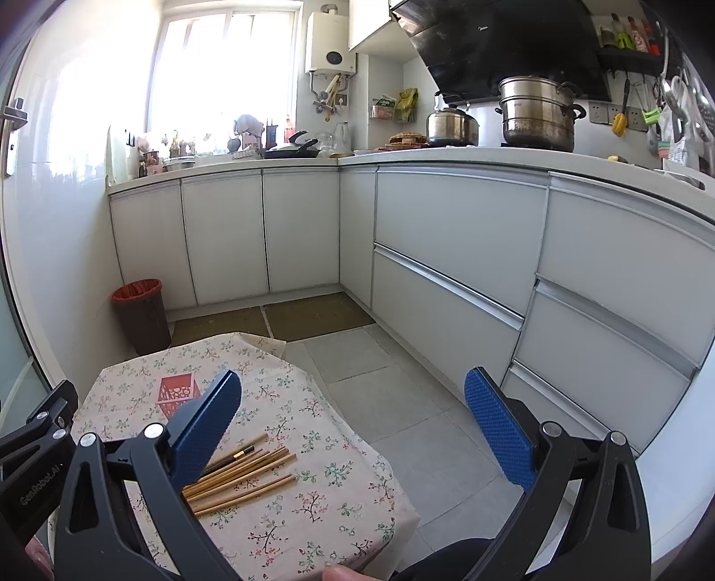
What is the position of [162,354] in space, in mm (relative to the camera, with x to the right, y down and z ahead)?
(-522, 160, 613)

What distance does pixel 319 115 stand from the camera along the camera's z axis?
163.9 cm

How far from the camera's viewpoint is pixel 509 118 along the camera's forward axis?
610 millimetres

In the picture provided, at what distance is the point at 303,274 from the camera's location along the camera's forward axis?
1.490 meters

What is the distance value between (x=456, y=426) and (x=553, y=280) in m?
0.544

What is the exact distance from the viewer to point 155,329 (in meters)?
0.990

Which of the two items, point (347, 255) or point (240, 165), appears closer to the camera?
point (240, 165)

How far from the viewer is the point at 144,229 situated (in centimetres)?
101.7

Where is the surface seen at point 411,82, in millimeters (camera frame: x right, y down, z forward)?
(392, -1410, 1393)

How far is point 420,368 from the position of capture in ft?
3.390

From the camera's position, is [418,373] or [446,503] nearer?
[446,503]

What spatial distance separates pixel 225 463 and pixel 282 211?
3.857ft

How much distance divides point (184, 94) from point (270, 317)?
1.697 m

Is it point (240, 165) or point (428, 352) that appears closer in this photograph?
point (428, 352)

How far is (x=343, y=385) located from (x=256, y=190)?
966 millimetres

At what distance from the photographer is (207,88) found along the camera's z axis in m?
1.312

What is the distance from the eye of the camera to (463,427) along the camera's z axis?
748 mm

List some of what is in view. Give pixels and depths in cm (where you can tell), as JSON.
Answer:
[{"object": "holder", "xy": [177, 393]}, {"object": "chopsticks", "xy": [244, 469], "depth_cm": 36.3}]
